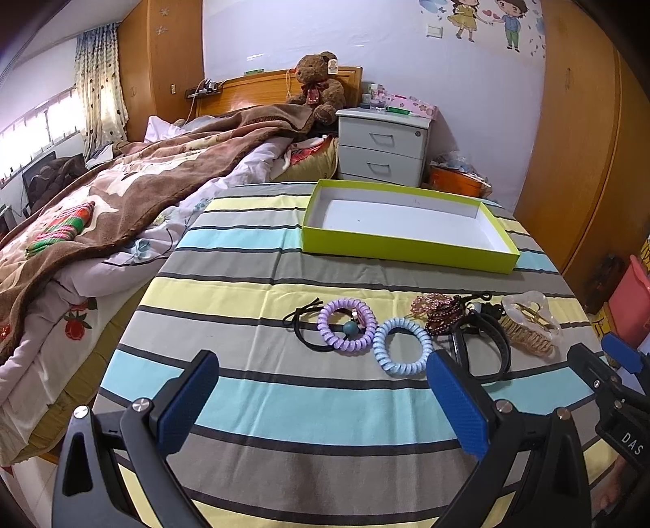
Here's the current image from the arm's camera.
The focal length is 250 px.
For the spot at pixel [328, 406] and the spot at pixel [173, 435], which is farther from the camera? the spot at pixel [328, 406]
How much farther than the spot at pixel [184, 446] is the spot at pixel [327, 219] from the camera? roughly 8.2 inches
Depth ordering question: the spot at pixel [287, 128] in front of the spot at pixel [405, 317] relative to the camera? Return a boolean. false
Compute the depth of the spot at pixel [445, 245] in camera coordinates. roughly 9.8 inches
